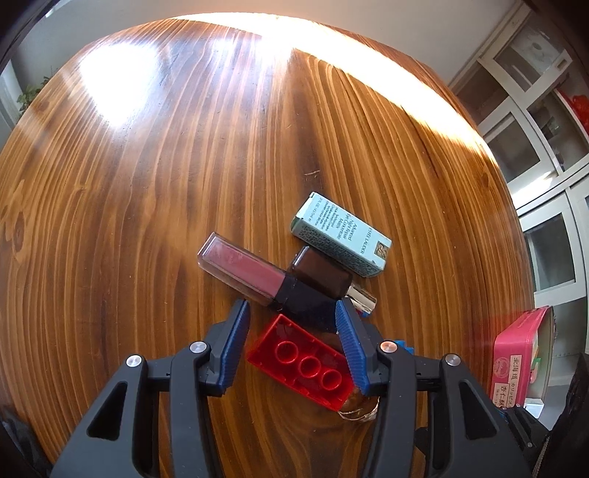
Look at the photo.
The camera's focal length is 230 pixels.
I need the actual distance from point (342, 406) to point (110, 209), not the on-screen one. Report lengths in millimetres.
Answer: 221 mm
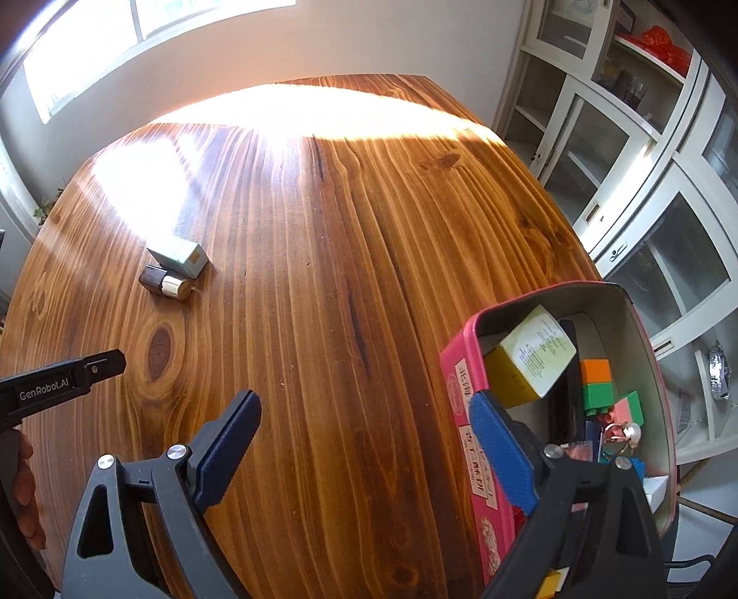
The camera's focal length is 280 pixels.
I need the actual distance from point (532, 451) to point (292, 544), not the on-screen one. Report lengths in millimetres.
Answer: 160 mm
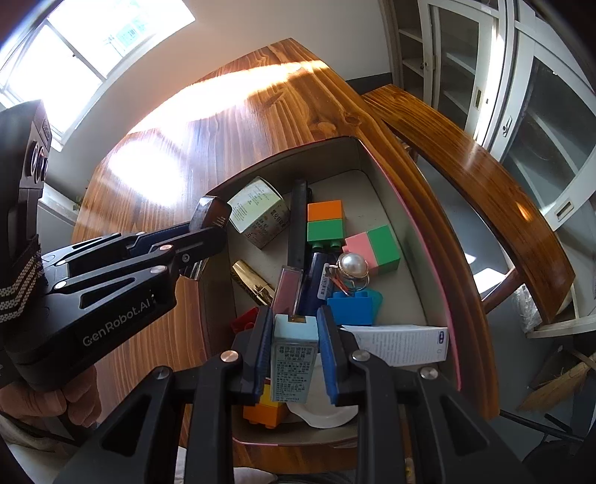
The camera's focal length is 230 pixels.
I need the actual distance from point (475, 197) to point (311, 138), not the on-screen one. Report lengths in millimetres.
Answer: 486 mm
